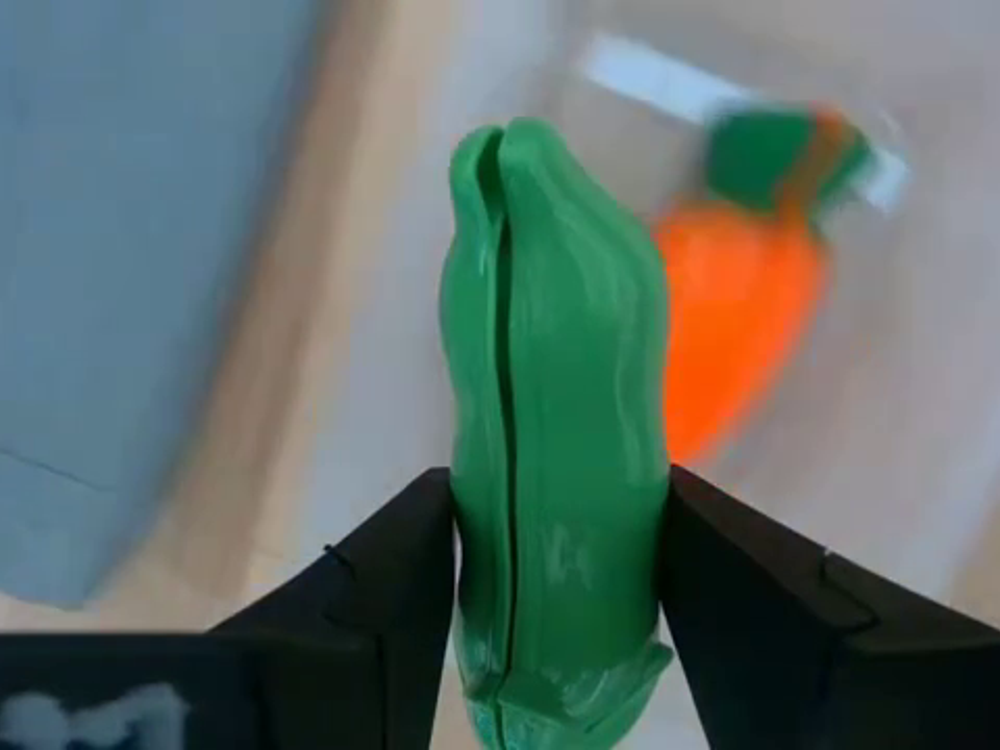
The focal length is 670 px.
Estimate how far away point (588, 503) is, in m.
0.09
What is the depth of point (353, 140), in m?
0.19
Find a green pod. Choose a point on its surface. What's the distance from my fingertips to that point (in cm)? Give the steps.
Where the fingertips would meet: pixel (553, 493), depth ≈ 10.9 cm
Green pod: pixel (555, 290), depth ≈ 8.4 cm
Forward = object depth − fingertip depth = 8.4 − 10.9 = -2.5 cm
Right of the fingertips ≈ -0.2 cm
Down from the fingertips ≈ -3.0 cm
Distance = √(forward² + right² + down²) = √((-2.5)² + (-0.2)² + (-3.0)²) = 3.9 cm
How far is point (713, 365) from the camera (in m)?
0.15
